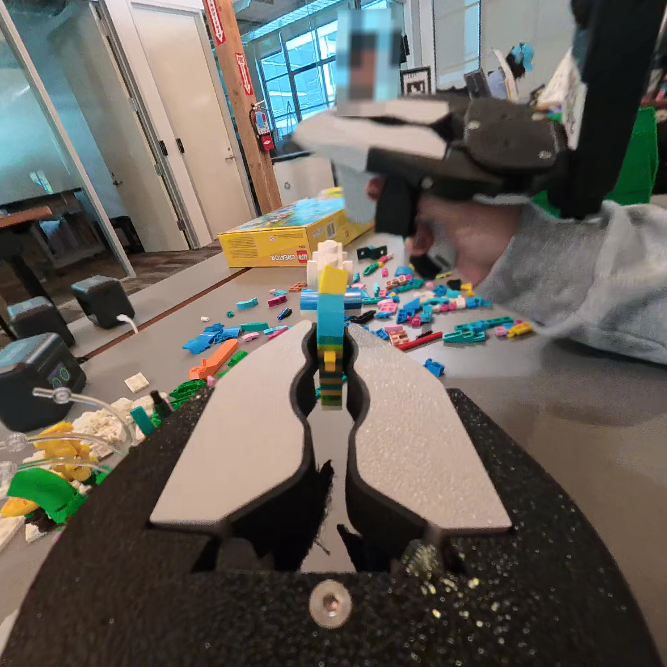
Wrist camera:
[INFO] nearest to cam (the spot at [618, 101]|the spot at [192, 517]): The spot at [192, 517]
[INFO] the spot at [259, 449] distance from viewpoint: 0.076 m
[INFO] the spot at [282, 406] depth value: 0.087 m
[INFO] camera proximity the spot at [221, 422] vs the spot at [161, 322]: The spot at [221, 422]
